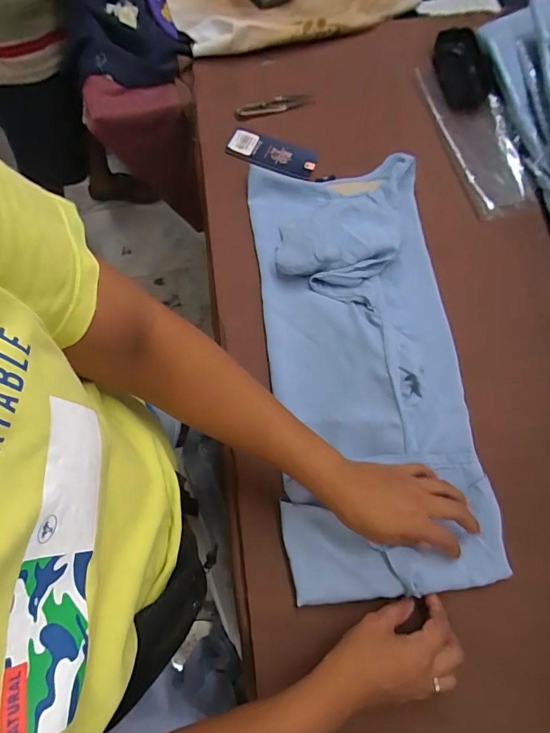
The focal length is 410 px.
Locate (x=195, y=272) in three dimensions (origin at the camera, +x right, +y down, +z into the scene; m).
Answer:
(-0.311, -0.359, 1.594)

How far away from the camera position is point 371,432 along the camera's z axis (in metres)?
0.431

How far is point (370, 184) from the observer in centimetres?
56.9

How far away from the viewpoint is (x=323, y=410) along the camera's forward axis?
0.455 m

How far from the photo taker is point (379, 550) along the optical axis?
1.288ft

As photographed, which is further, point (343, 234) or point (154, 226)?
point (154, 226)

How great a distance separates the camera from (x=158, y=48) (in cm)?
64.2

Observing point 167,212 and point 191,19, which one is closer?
point 191,19

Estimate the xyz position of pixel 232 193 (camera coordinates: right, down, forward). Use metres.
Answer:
(-0.060, -0.235, 0.576)

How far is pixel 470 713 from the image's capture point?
14.86 inches

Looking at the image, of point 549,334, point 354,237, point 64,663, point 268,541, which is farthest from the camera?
point 549,334

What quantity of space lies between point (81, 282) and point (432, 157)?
53.0 cm

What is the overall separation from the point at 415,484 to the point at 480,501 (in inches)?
3.70

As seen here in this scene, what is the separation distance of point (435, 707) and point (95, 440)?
0.419 meters

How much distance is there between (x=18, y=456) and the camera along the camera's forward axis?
0.544ft

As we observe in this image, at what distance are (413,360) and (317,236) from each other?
17.4 centimetres

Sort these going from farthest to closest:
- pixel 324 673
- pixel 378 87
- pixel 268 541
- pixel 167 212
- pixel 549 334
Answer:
pixel 167 212
pixel 378 87
pixel 549 334
pixel 268 541
pixel 324 673

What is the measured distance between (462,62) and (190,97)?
1.301 feet

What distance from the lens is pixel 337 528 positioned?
40.6 cm

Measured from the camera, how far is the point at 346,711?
1.045ft

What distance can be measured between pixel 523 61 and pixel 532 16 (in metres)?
0.057

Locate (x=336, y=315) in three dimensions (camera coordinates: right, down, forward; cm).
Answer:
(6.9, -5.6, 47.6)

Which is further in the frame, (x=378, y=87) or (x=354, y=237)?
(x=378, y=87)
